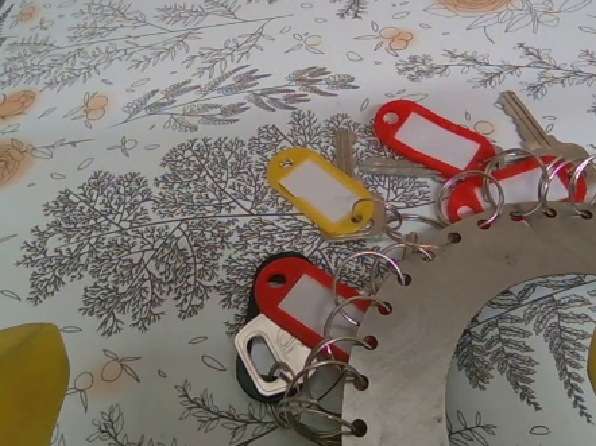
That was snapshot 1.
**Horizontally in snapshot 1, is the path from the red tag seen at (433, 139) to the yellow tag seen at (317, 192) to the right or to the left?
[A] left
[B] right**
[A] left

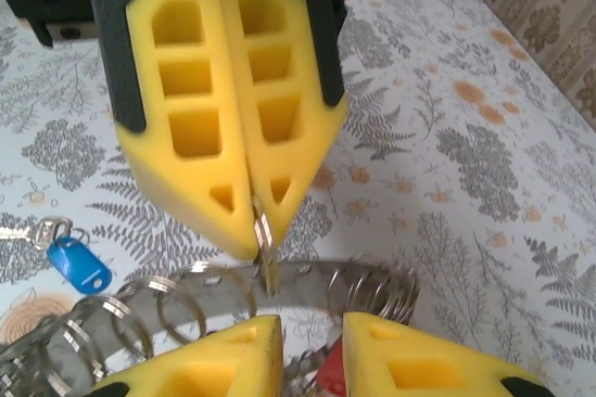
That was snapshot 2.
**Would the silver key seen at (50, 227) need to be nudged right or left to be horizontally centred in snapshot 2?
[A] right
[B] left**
[A] right

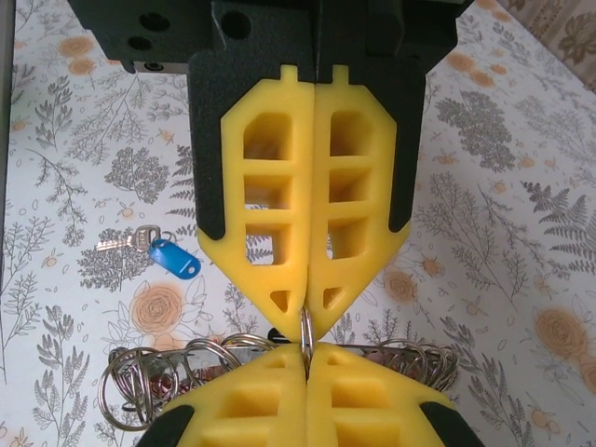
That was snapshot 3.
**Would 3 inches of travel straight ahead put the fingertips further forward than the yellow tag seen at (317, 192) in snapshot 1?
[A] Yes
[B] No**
[B] No

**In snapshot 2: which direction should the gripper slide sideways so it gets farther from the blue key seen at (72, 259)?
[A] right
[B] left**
[A] right

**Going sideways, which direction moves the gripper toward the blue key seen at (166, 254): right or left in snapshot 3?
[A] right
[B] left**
[B] left

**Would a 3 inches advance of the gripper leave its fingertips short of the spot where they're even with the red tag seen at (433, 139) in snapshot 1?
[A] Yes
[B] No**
[A] Yes

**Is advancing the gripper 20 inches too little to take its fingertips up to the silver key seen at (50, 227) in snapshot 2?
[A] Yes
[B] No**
[B] No

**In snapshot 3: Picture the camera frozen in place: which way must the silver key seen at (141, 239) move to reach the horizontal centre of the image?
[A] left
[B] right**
[B] right

